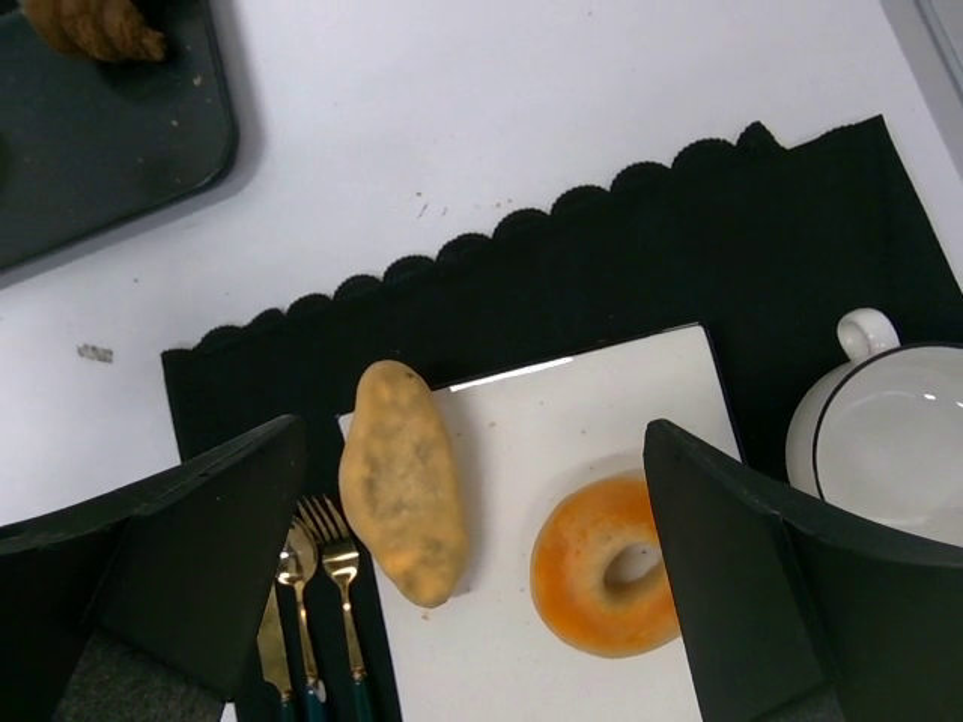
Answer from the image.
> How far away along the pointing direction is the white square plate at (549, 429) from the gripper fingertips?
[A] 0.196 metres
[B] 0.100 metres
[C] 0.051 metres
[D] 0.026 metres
B
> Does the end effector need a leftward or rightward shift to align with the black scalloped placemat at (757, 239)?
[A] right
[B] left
A
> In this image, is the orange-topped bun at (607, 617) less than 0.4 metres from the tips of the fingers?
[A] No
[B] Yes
B
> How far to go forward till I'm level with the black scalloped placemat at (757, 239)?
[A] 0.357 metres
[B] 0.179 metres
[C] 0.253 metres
B
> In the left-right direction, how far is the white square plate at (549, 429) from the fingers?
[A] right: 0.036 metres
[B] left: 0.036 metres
A
